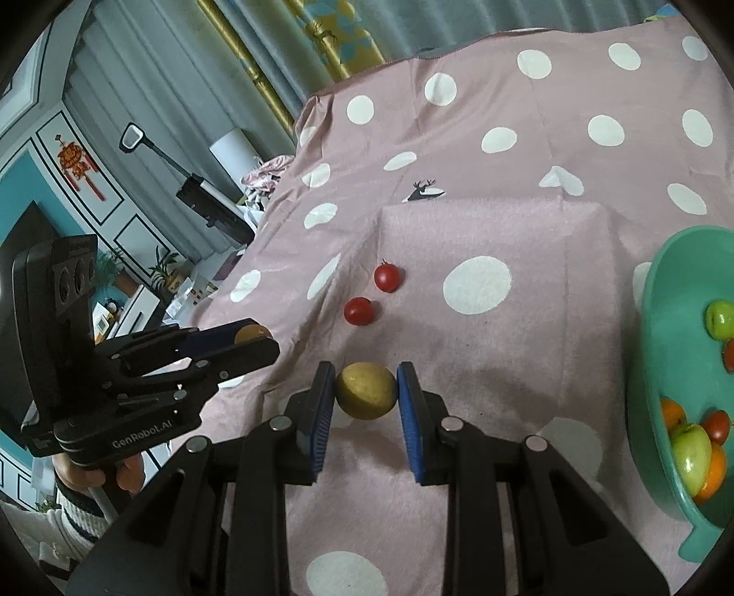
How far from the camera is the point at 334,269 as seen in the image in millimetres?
323

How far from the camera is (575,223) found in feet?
0.71

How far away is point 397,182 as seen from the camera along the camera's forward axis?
45.8 cm

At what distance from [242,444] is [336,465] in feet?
0.44

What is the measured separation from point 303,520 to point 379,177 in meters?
0.53

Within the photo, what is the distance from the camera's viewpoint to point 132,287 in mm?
1614

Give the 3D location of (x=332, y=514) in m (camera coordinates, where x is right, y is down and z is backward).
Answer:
(-0.026, 0.154, -0.157)

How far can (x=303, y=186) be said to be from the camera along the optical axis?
23.82 inches

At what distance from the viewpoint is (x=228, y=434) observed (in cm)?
26.8

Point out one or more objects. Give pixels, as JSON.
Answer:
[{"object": "green bowl", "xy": [652, 366]}]

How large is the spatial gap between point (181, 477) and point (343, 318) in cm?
26.0

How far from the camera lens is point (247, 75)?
85.0 cm

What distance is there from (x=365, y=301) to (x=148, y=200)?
2.37m

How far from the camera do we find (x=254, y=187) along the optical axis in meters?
0.72

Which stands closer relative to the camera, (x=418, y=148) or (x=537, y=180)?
(x=537, y=180)

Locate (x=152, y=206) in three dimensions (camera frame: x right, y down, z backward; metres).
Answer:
(-1.768, -0.757, -1.691)

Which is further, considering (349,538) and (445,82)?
(445,82)
